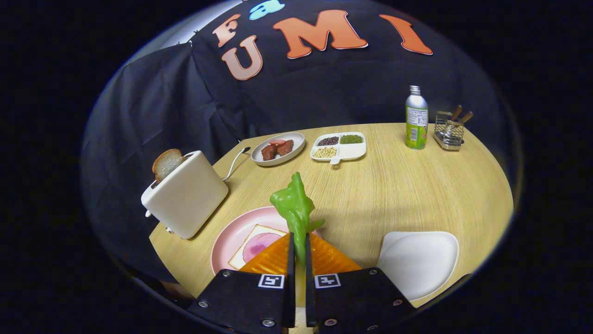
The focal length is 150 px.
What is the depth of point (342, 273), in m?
0.066
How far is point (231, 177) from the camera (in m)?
0.494
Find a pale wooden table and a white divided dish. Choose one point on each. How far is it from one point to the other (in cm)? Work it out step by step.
Pale wooden table: pixel (394, 195), depth: about 24.9 cm
White divided dish: pixel (354, 150), depth: about 38.8 cm
Gap in the image plane: about 12.2 cm
Depth gap = 38.8 - 24.9 = 13.9 cm
Straight-line distance = sqrt(gap in the image plane^2 + depth gap^2) = sqrt(12.2^2 + 13.9^2) = 18.5 cm
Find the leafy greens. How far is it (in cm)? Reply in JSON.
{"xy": [294, 208], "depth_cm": 15.5}
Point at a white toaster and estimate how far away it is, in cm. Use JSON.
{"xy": [187, 197], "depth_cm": 28.3}
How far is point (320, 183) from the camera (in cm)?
34.4
